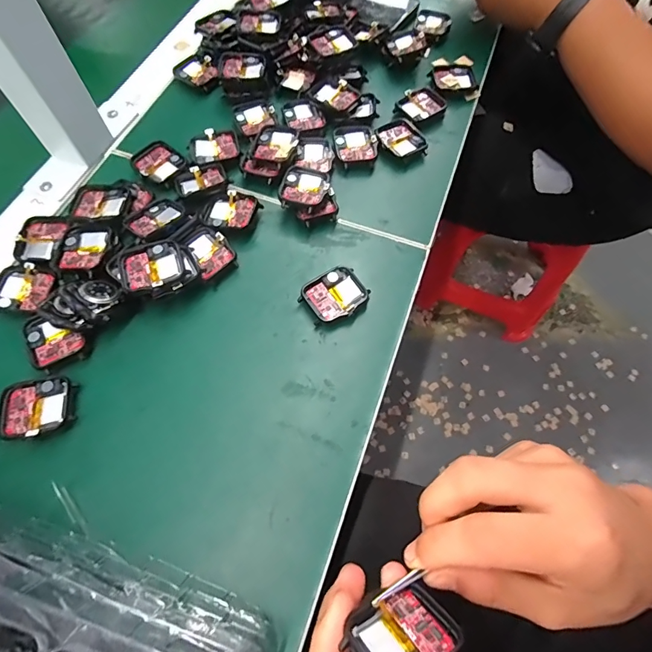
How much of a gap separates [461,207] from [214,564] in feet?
2.083

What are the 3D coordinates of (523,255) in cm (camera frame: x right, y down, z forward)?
(60.2, -21.6, 121.4)

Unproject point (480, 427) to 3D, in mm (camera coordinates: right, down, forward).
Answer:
(383, 252, 988)

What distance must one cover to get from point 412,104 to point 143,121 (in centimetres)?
25.9

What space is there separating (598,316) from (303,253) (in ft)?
3.837

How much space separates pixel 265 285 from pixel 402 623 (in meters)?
0.226

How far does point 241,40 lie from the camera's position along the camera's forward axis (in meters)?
0.392

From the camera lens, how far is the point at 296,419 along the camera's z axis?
269mm

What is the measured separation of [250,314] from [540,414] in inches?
37.48

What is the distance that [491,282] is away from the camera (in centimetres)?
119.3

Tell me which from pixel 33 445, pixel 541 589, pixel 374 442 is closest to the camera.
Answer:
pixel 541 589

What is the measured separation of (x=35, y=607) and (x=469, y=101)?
496mm

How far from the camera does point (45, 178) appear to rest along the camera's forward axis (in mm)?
346

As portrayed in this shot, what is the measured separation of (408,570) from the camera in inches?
7.69

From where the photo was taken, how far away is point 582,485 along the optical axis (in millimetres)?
175

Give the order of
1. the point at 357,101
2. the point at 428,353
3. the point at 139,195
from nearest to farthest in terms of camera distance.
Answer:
1. the point at 139,195
2. the point at 357,101
3. the point at 428,353

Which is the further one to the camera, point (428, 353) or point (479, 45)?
point (428, 353)

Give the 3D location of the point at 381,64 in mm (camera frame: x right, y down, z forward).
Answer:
(58, -273, 416)

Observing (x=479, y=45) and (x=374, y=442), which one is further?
(x=374, y=442)

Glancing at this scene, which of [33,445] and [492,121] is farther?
[492,121]

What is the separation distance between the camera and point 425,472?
944mm

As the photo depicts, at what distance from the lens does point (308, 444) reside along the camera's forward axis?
0.864ft

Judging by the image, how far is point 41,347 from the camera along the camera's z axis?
278 millimetres
